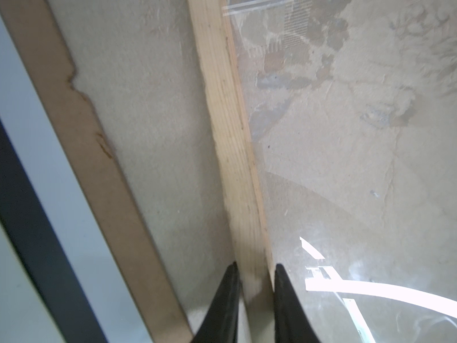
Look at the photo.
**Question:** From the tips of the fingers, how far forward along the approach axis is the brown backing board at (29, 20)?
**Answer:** 1.7 in.

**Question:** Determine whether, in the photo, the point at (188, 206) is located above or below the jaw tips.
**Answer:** Above.

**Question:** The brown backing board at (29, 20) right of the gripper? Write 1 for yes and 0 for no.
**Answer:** 0

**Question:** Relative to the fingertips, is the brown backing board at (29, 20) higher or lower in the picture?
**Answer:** Higher.

